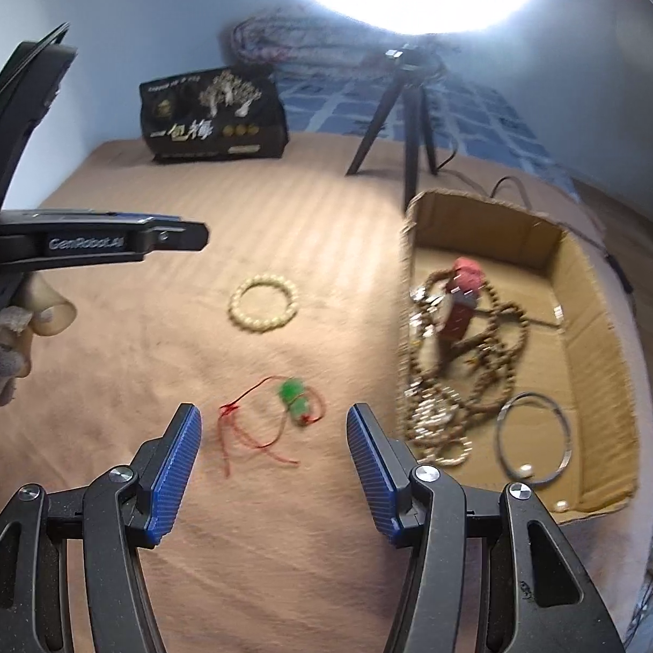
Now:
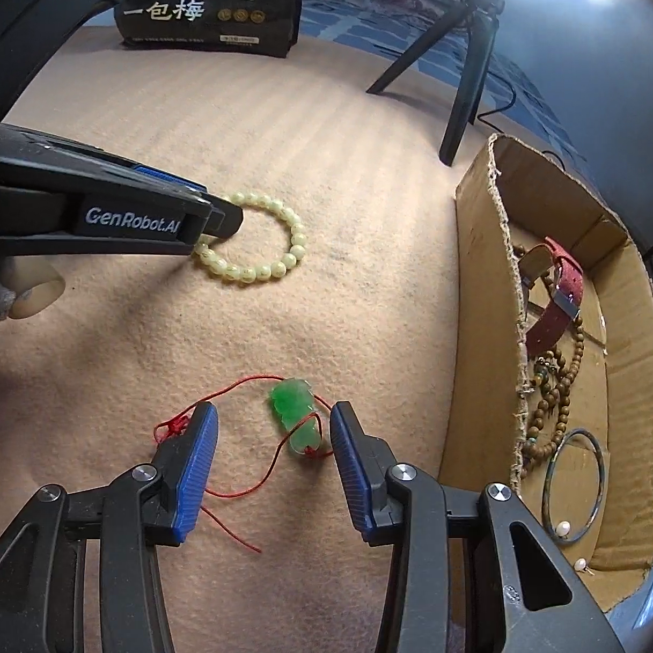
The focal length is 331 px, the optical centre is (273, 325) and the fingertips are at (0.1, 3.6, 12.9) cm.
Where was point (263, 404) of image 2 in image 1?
[277, 394]
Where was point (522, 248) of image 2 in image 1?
[445, 270]
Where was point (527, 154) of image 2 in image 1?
[449, 200]
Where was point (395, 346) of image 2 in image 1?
[358, 354]
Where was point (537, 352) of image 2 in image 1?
[455, 339]
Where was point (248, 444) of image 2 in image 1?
[268, 418]
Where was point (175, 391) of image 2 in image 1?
[225, 393]
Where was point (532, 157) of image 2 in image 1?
[454, 200]
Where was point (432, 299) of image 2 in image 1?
[386, 321]
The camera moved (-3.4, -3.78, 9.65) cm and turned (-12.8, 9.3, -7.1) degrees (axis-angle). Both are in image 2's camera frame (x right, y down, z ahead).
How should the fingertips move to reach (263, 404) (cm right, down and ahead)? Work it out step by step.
Same point in image 1: (277, 394)
Lens distortion: small
With the camera's turn undone = (277, 394) rotated by (12.8, -9.3, 7.1) degrees = (219, 316)
Shift in y = 316 - 404 = -88 px
Pixels from centre = 316 - 325 = -9 px
Depth = (focal length × move down - pixels from centre × move ahead) / shift = (331 × (-3.78) - (-9) × 9.65) / (-88) = (-1251.18 - (-86.85)) / (-88) = -1164.33 / (-88) = 13.2 cm
Right of the camera = (x - centre x) × depth / focal length = (263 - 273) × 13.2 / 331 = -0.4 cm
Down from the camera = (y - centre y) × depth / focal length = (404 - 325) × 13.2 / 331 = 3.2 cm
From the fingertips = (right, down, depth) - fingertips = (-0.4, 3.2, 13.2) - (0.1, 3.6, 12.9) = (-0.5, -0.4, 0.3) cm
Between the fingers? yes
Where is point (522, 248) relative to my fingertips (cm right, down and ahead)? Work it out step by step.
Same point in image 1: (445, 270)
Lens distortion: too large to triangulate
Depth ≈ 17.4 cm
Right of the camera ≈ 17.0 cm
Down from the camera ≈ -5.2 cm
From the fingertips = (right, down, depth) - fingertips = (17.0, -5.2, 17.4) - (0.1, 3.6, 12.9) = (16.9, -8.8, 4.5) cm
Between the fingers? no
